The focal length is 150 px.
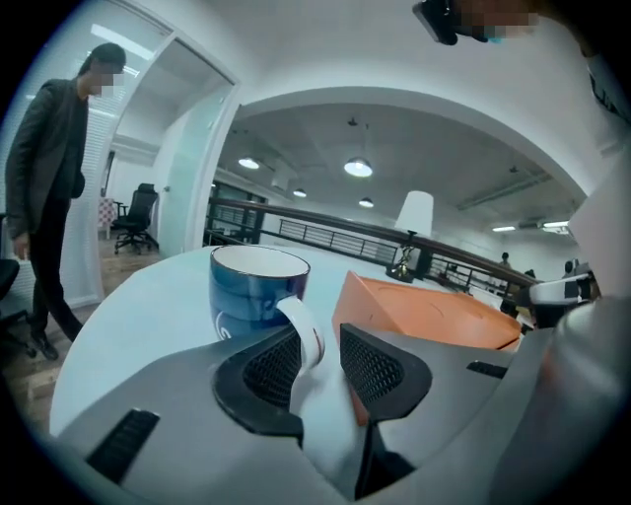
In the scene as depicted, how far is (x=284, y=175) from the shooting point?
4.170 meters

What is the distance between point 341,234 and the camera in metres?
5.894

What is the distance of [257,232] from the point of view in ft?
4.095

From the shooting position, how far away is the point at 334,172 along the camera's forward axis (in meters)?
4.879

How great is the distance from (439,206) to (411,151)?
9.917ft

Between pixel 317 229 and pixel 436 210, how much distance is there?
4.731 metres

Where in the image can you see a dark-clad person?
(47, 187)

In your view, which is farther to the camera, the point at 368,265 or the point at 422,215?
the point at 368,265

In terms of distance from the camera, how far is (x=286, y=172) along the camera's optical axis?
13.739 feet

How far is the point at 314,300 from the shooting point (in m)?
0.248

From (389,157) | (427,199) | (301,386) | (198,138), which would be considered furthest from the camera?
(389,157)

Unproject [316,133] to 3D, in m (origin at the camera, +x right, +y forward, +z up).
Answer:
(-0.053, 3.018, 2.815)

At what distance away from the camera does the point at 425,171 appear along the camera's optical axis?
10.799ft

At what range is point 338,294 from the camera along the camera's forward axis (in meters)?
0.297

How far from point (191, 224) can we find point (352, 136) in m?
3.534

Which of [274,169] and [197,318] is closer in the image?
[197,318]

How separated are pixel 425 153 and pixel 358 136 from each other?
1603mm

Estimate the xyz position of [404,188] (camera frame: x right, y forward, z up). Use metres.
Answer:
(3.008, 4.621, 2.213)
